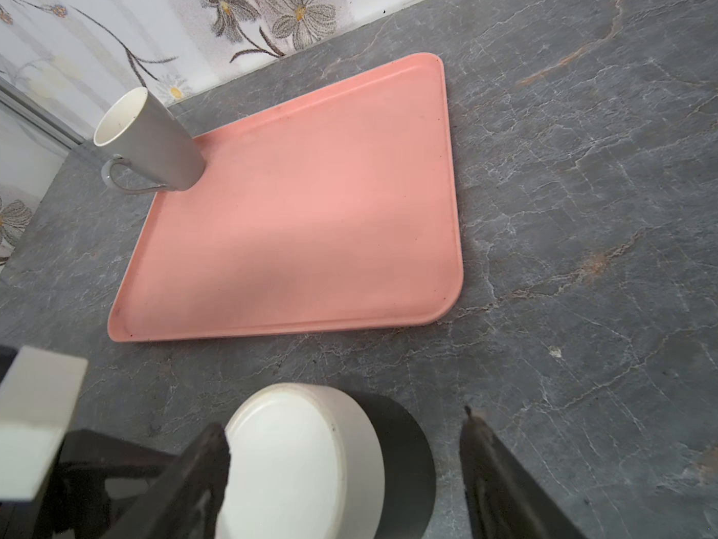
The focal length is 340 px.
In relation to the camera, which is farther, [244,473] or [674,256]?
[674,256]

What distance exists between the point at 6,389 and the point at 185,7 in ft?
1.871

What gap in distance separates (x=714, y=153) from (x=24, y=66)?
3.093ft

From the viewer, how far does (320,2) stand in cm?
45.7

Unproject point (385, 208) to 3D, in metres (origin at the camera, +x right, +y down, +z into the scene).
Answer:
(0.022, -0.050, 0.300)

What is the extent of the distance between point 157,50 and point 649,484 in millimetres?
738

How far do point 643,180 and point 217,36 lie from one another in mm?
569

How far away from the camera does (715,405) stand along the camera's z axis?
0.598 ft

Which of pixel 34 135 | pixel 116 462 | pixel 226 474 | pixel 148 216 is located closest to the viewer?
pixel 226 474

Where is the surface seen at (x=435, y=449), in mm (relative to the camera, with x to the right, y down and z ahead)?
(46, 101, 220)

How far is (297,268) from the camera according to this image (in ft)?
1.025

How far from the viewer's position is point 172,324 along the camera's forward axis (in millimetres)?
349

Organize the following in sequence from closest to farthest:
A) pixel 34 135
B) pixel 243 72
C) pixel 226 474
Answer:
pixel 226 474 < pixel 243 72 < pixel 34 135

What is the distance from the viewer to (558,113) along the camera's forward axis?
274 millimetres

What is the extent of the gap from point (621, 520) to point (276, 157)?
0.382 meters

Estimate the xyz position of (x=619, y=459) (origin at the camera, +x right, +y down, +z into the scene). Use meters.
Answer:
(0.130, 0.089, 0.188)

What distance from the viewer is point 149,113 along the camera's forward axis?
35.5cm

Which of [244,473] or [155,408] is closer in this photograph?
[244,473]

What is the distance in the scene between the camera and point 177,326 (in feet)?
1.132

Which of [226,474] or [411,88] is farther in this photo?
[411,88]

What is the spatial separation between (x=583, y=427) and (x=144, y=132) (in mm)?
443

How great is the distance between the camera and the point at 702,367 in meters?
0.189

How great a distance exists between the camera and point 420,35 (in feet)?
1.242
